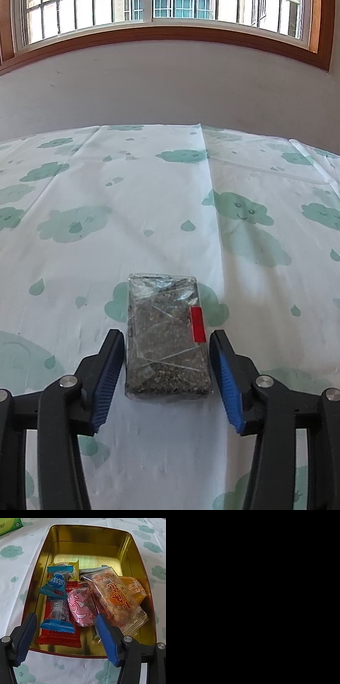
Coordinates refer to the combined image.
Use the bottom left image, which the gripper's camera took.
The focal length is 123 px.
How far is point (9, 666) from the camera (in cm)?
5.2
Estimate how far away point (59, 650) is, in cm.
16.2
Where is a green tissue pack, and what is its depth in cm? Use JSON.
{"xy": [1, 523], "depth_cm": 28.6}
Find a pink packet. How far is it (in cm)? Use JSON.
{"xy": [80, 607], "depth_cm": 14.8}
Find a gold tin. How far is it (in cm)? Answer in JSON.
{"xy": [87, 533], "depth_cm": 24.8}
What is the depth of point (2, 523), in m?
0.29
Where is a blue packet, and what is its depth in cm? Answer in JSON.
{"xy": [57, 583], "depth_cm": 17.7}
